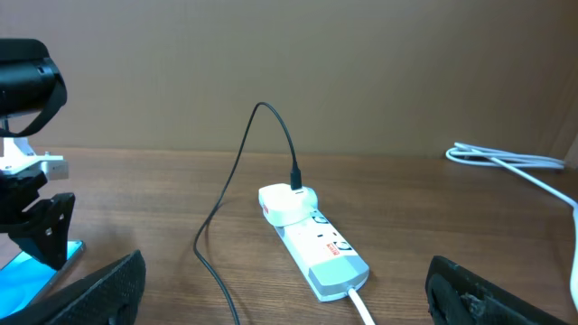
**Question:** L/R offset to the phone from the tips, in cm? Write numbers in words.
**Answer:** left twenty-eight centimetres

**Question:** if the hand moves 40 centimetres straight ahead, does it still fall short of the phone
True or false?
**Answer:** false

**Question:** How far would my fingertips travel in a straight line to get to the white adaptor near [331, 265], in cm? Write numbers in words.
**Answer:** twenty-four centimetres

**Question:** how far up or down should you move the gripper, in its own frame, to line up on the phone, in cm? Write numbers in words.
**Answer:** down eighteen centimetres

